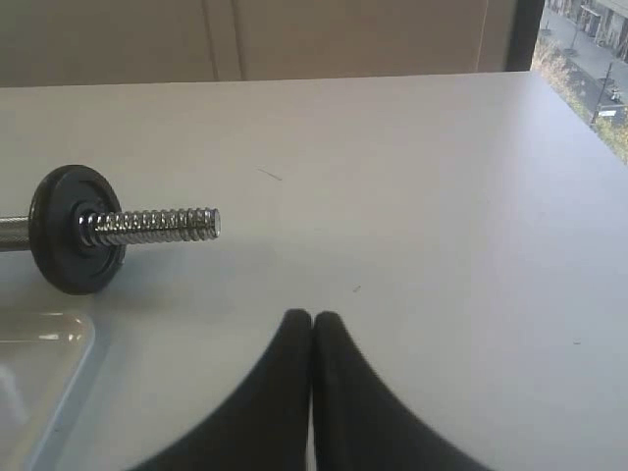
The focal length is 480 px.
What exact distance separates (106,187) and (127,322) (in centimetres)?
10.0

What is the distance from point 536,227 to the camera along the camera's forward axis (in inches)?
15.22

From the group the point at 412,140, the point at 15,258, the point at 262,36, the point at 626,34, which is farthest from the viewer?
the point at 626,34

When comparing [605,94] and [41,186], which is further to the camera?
[605,94]

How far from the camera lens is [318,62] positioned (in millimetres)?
840

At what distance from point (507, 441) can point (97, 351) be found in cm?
25.3

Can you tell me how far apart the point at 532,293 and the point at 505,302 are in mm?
21

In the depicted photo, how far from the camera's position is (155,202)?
46.6 cm

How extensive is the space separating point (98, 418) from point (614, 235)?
0.378m

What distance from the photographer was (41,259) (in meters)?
0.298

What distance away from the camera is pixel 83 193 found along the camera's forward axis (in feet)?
1.103

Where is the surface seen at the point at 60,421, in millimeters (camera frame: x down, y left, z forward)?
(119, 145, 281)

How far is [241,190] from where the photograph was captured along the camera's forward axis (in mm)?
468

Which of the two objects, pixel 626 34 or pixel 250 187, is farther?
pixel 626 34

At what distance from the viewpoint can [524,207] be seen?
40.8cm

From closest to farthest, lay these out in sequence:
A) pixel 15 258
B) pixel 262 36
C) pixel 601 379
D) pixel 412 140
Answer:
pixel 601 379 → pixel 15 258 → pixel 412 140 → pixel 262 36

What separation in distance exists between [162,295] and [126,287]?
0.033m

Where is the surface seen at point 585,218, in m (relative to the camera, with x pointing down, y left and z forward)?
(0.003, -0.217, 0.390)

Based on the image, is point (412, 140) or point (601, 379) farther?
point (412, 140)

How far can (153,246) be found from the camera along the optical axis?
0.408 meters

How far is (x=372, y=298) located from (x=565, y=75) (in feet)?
6.564

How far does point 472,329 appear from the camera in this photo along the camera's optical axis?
30.9 cm

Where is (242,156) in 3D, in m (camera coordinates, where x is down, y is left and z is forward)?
(-0.063, 0.076, 0.525)
